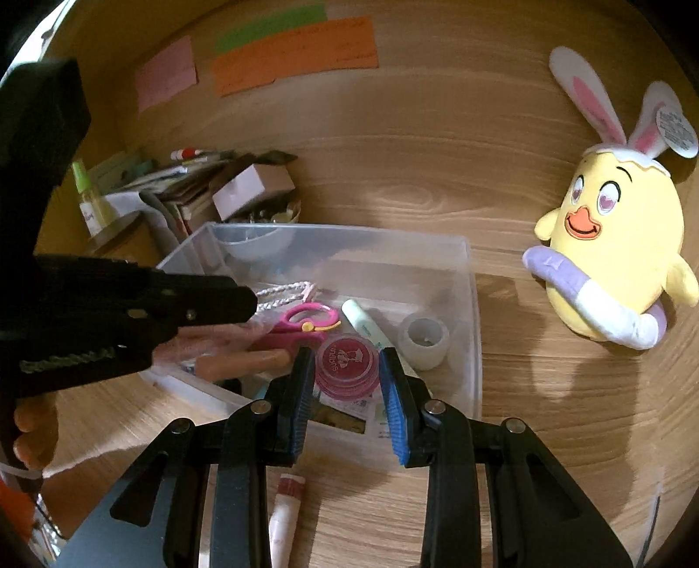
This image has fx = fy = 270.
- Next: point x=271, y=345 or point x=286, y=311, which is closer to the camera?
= point x=271, y=345
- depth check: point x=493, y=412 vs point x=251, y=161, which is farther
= point x=251, y=161
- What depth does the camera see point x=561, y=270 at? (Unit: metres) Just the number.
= 0.153
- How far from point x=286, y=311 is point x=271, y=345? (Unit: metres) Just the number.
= 0.041
